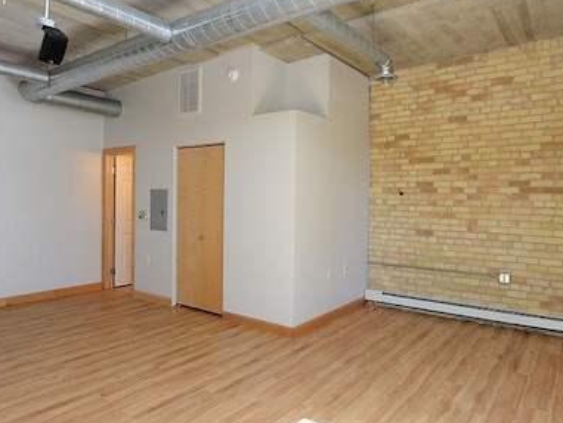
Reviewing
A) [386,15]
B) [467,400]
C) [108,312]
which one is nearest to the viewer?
[467,400]

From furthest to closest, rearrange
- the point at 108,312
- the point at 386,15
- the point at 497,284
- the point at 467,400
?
1. the point at 108,312
2. the point at 497,284
3. the point at 386,15
4. the point at 467,400

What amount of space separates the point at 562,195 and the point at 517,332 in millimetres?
1684

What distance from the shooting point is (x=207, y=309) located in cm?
528

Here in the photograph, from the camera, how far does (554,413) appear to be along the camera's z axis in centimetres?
266

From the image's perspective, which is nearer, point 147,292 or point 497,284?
point 497,284

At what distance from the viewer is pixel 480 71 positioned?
4.67 meters

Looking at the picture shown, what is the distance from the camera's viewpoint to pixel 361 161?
5.58m

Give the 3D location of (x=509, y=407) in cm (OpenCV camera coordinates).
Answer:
(173, 148, 277)

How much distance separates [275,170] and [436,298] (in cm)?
281

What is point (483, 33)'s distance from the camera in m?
4.11

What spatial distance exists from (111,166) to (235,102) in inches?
125

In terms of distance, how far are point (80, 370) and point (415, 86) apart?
203 inches

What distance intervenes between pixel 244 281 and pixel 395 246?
2.26 metres

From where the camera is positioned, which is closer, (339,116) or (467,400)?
(467,400)

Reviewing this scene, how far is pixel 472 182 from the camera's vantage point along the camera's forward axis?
4.77m

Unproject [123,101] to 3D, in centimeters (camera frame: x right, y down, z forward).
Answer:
(-255, -182, 647)

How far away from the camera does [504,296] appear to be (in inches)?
179

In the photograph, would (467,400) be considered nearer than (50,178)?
Yes

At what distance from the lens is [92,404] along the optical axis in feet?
9.95

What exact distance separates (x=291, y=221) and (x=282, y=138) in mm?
967

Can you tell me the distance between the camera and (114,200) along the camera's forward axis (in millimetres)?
7004

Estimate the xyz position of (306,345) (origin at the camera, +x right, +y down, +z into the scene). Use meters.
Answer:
(0.29, 1.44, 4.13)
